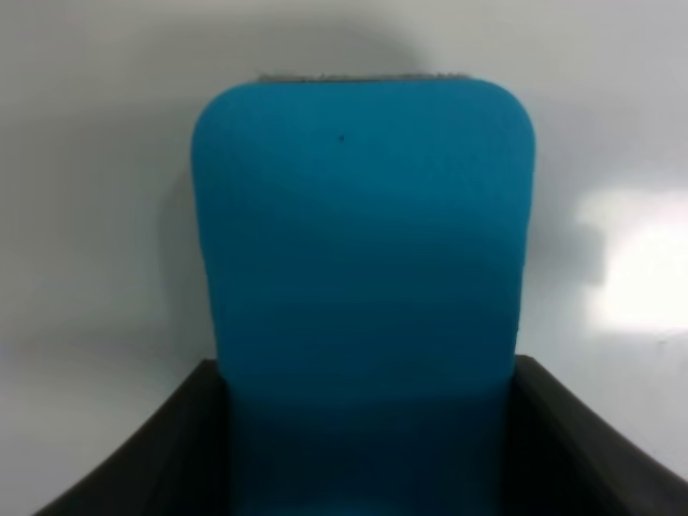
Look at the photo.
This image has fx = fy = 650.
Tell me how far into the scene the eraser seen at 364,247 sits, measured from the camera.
Approx. 10.4 cm.
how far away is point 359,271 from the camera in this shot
Approx. 10.5 cm.
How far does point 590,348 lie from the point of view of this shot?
Approx. 17.3 cm.
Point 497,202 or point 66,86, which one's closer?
Point 497,202.
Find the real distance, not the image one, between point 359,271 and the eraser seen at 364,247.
Approx. 0.4 cm.
